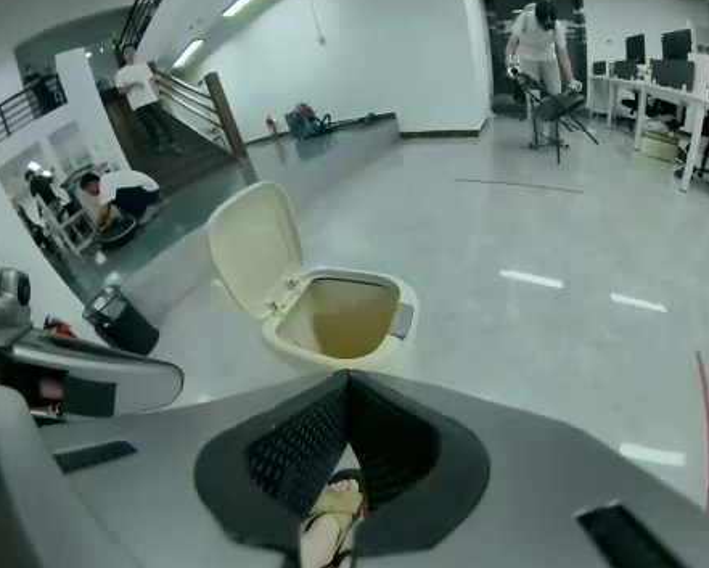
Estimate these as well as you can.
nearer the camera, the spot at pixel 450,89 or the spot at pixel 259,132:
spot at pixel 450,89
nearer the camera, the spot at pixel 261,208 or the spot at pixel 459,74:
spot at pixel 261,208
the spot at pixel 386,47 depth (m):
2.1
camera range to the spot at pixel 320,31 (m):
2.2
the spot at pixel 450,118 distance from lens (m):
2.3
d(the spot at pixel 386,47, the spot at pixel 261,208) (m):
3.2
